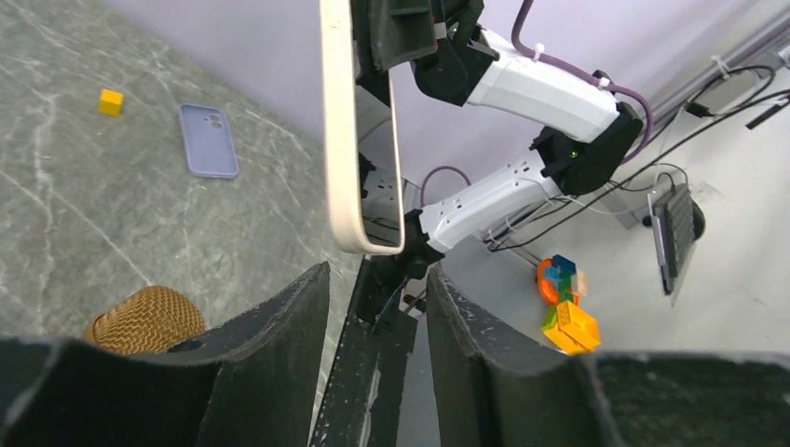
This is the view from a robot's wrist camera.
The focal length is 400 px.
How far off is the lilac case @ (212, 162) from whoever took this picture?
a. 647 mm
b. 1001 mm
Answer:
a
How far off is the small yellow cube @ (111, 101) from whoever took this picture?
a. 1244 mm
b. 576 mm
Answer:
b
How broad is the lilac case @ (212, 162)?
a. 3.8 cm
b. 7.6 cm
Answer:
b
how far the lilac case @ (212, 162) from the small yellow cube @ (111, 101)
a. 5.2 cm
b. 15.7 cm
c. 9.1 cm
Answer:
b
